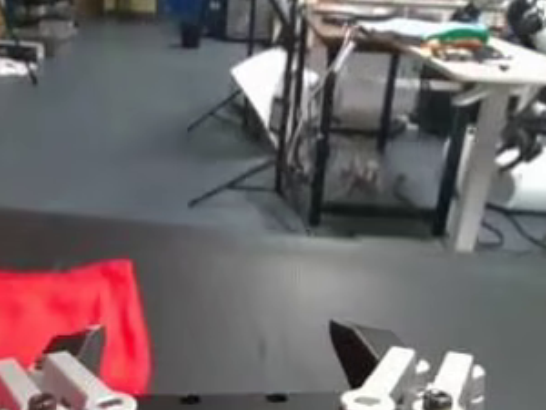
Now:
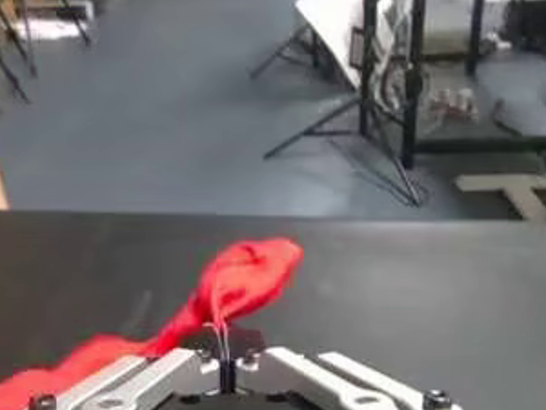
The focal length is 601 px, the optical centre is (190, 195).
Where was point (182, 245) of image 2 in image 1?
[87, 233]
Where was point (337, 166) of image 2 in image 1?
[253, 218]
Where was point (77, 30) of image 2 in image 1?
[25, 69]
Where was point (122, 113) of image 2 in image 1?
[61, 153]
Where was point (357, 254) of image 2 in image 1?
[202, 247]
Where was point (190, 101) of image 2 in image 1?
[126, 147]
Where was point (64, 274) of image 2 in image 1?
[2, 245]
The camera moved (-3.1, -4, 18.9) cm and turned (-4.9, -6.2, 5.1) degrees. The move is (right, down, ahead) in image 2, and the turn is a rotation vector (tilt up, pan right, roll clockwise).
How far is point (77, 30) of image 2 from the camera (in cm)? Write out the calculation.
Match in image 1: (25, 69)
Lens distortion: small
With the camera's turn undone = (25, 69) rotated by (4.9, 6.2, -5.1) degrees = (78, 30)
Parallax in x = 78 − 77 = 1 px, too small to triangulate
Estimated depth ≈ 433.8 cm
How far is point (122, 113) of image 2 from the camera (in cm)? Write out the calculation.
Match in image 1: (61, 153)
Lens distortion: small
With the camera's turn undone = (61, 153) rotated by (4.9, 6.2, -5.1) degrees = (121, 111)
Parallax in y = 111 − 113 = -2 px, too small to triangulate
Estimated depth ≈ 290.3 cm
